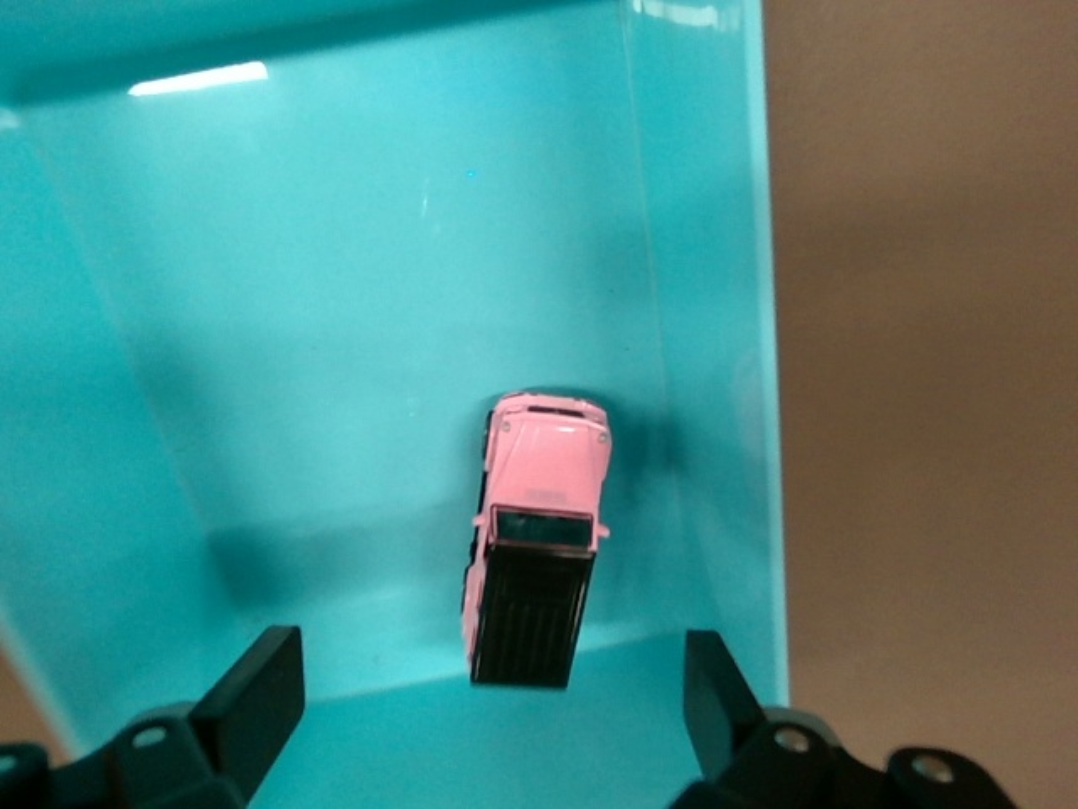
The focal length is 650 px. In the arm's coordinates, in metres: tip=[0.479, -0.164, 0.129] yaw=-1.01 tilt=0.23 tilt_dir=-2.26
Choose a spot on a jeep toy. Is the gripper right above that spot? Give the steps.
Jeep toy: pixel (536, 536)
Where the gripper would land: (493, 466)
Offset right in the image ≈ 0.016 m
Offset up in the image ≈ -0.025 m
Image right, in the arm's axes = (cos(yaw), sin(yaw)) = (cos(-1.01), sin(-1.01)) = (0.532, -0.847)
Image up, in the arm's axes = (-sin(yaw), cos(yaw)) = (0.847, 0.532)
Move = offset right · image right + offset up · image up = 0.016 · (0.532, -0.847) + (-0.025) · (0.847, 0.532) = (-0.013, -0.027) m
Target = tip + move = (0.479, -0.164) + (-0.013, -0.027) = (0.466, -0.191) m
Distance to move = √((-0.013)² + (-0.027)²) = 0.030 m
Lined up (within 0.02 m)? 0.030 ≥ 0.02, so no
